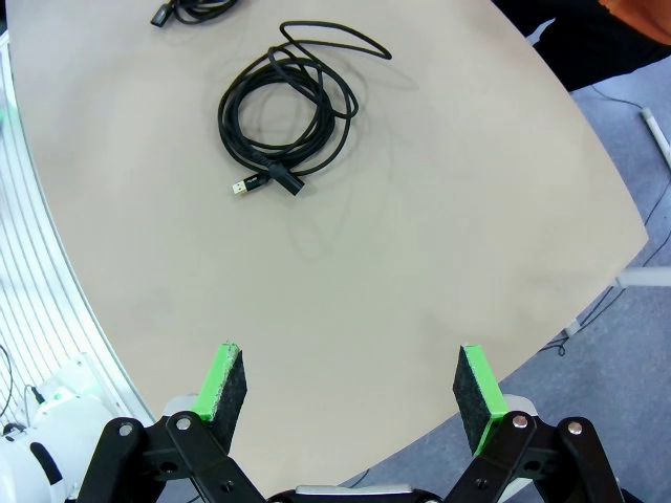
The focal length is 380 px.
The scene depth at the big coil located at (x=284, y=110) is 36.7 centimetres.
The distance between the lens and the spot at pixel (x=201, y=281) is 36.2 centimetres.
From the lens, the spot at pixel (x=412, y=368) is about 35.8 centimetres away.
From where the picture was taken, the spot at pixel (x=278, y=301) is about 36.1 centimetres away.
